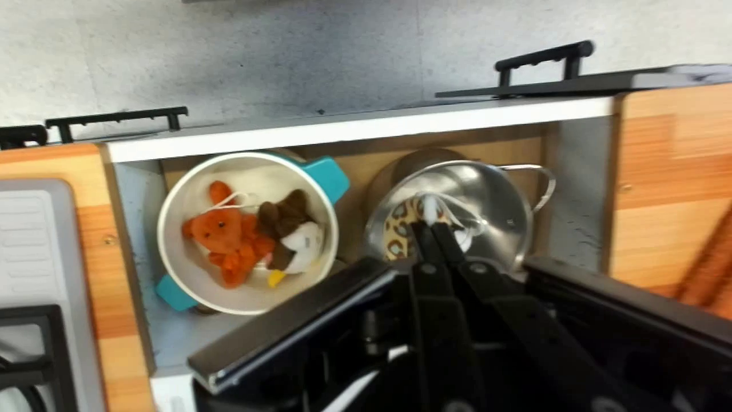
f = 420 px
<question>Point <392, 27> is how far from the camera in inches?</question>
<answer>31.5 inches</answer>
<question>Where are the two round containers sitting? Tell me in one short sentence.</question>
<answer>They are sitting inside an open drawer set between wooden countertops.</answer>
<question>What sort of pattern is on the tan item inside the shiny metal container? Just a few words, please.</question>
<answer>Dark animal-print spots</answer>
<question>is the steel pot at <502, 197> closer than 6 inches to the camera</question>
<answer>no</answer>
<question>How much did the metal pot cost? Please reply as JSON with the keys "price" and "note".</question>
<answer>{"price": null, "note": "The photo doesn't show what the pot cost, so I can't tell."}</answer>
<question>At what distance from the camera does the brown-and-white plush at <303, 245> appear in inches?</question>
<answer>12.8 inches</answer>
<question>If you measured straight from the brown-and-white plush at <303, 245> to point <568, 93> with a ruler, what would you get in inches?</question>
<answer>9.5 inches</answer>
